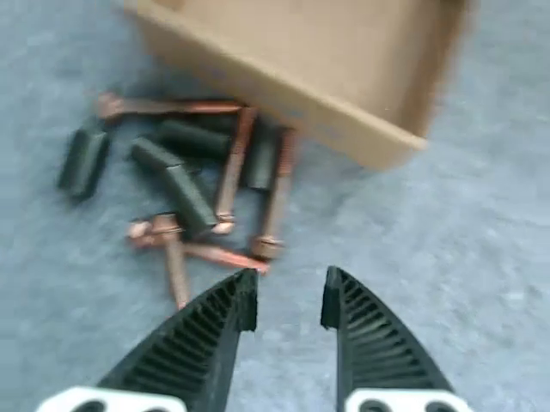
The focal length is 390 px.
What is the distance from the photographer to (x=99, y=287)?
0.666 feet

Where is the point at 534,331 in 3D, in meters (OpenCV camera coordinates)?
(0.146, 0.074, 0.228)

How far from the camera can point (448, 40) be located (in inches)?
8.46

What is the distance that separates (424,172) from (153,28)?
16.6 cm

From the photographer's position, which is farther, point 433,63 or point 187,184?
point 433,63

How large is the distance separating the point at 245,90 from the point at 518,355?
217 millimetres

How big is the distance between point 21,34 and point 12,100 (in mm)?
39

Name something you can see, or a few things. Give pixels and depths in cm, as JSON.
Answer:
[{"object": "bolts", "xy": [233, 172], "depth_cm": 21.0}, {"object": "box", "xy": [284, 95], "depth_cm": 18.9}, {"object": "sleeve", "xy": [190, 197], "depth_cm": 19.1}]

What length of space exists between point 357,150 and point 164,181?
0.105 metres

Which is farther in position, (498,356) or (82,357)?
(498,356)

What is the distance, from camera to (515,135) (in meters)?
0.242

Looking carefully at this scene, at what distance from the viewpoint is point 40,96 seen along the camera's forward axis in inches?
8.30

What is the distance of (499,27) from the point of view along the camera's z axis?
25.2cm

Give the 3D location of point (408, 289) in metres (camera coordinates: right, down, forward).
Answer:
(0.071, 0.048, 0.222)

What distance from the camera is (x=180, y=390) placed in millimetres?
78

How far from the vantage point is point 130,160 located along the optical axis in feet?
0.694

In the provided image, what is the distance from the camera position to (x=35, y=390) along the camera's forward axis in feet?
0.639
